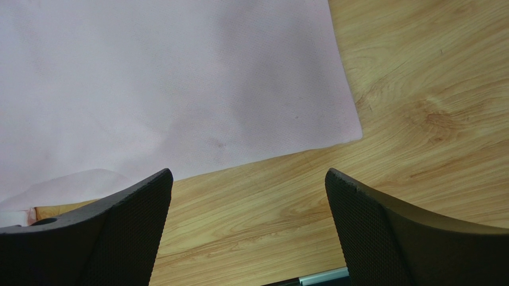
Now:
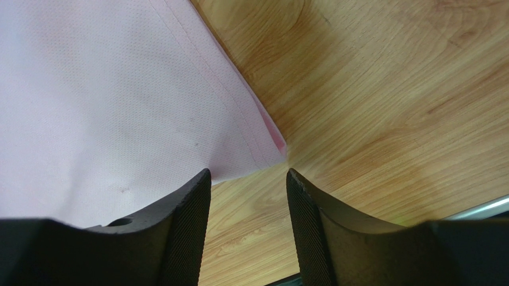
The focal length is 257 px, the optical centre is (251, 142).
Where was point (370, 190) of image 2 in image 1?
hidden
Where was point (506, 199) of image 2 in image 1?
hidden
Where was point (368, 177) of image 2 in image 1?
hidden
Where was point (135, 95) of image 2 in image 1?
[235, 112]
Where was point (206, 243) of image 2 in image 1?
[227, 236]
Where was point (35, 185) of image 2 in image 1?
[110, 152]
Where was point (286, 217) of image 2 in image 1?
[300, 226]
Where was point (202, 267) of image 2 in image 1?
[212, 258]
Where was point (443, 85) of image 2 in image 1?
[421, 163]
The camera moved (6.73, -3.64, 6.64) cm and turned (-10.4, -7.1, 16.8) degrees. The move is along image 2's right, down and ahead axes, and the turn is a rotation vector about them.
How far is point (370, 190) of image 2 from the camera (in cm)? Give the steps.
Same point in image 1: hidden, so can't triangulate
Depth by eye: about 15.5 cm
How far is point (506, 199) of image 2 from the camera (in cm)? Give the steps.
Same point in image 1: hidden, so can't triangulate
Depth by eye: about 14.3 cm
